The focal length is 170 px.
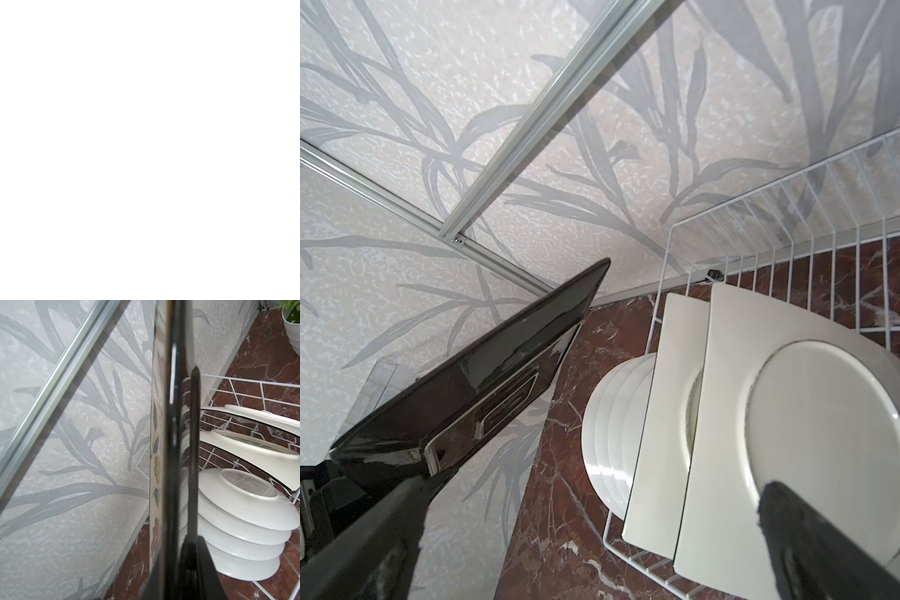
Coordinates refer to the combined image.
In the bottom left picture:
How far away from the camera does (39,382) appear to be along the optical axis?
0.38 m

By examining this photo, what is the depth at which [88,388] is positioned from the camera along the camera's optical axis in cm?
42.5

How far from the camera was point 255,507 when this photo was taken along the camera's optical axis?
232mm

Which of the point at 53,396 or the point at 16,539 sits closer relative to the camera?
the point at 53,396

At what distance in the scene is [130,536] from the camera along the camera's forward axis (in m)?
0.64

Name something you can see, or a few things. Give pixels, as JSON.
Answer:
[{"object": "black square plate", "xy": [171, 430]}]

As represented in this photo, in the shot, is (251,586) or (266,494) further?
(251,586)

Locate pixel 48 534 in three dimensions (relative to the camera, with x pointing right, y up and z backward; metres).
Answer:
(-0.248, -0.201, -0.490)

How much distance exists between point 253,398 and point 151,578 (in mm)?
536

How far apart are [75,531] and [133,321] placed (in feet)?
1.77

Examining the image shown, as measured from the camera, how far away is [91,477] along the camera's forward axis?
19.67 inches

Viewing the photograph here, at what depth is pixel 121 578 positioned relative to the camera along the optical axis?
0.58 meters

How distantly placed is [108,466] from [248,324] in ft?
2.30

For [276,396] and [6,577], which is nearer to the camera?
[276,396]

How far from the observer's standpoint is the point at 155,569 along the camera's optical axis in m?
0.06

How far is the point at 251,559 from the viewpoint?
0.22 metres

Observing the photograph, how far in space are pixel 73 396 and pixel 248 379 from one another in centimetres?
46.1

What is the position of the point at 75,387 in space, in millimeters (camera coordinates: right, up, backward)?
(-157, 129, -413)
